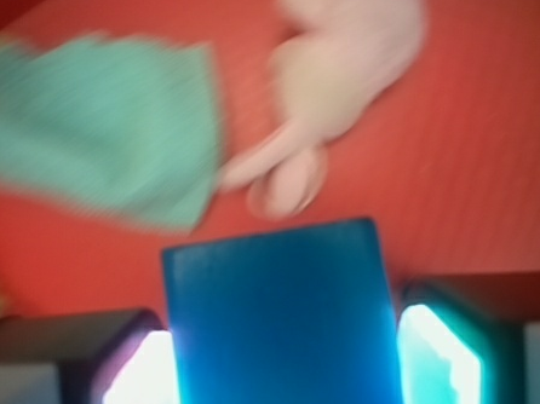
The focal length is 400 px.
measured distance the surface at (143, 157) to the surface at (390, 156): 4 inches
depth at the surface at (116, 128): 5 inches
range to the surface at (312, 115): 5 inches
point-to-point distance the surface at (56, 101)–the surface at (22, 163): 1 inch
